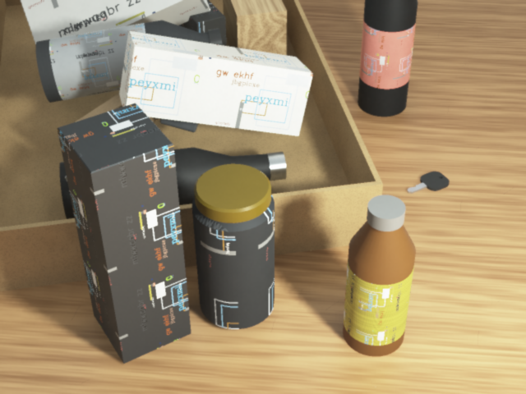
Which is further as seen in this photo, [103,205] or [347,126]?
[347,126]

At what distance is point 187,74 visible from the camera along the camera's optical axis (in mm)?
869

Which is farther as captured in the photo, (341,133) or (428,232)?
(341,133)

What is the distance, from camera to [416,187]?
94.2 cm

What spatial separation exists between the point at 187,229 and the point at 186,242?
0.02m

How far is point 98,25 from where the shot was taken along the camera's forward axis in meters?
1.04

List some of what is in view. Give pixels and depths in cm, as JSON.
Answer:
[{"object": "jar", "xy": [234, 245], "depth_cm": 71.8}, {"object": "box", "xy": [128, 227], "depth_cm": 67.4}]

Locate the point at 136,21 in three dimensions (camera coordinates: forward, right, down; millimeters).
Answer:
(1032, -150, -209)

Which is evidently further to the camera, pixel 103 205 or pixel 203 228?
pixel 203 228

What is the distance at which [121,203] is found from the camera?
65.6 cm

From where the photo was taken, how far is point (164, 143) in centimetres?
65.2

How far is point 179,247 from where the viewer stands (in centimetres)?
71.6

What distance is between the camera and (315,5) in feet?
4.19

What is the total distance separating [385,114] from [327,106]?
0.280ft

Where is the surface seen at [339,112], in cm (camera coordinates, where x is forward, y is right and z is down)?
(95.3, 8.3, -9.3)

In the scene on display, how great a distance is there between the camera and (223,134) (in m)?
1.02

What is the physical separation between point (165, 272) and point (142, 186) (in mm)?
97

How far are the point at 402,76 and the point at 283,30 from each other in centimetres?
17.1
